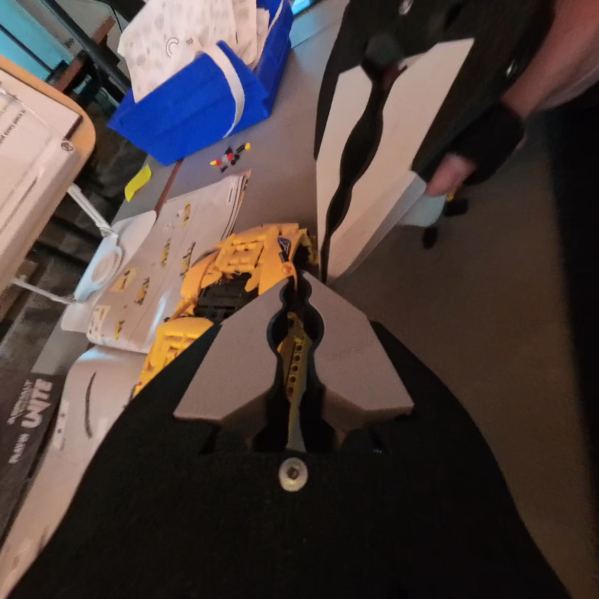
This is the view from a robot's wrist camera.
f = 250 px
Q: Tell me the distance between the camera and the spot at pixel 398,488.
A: 48 millimeters
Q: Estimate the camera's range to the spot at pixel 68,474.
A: 270 millimeters
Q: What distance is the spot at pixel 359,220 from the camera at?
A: 111 millimeters
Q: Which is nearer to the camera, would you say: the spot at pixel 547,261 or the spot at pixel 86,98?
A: the spot at pixel 547,261
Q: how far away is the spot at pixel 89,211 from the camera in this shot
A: 412 millimeters
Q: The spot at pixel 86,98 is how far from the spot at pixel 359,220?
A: 2124 millimeters
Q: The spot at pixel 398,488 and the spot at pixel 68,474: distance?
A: 379 millimeters
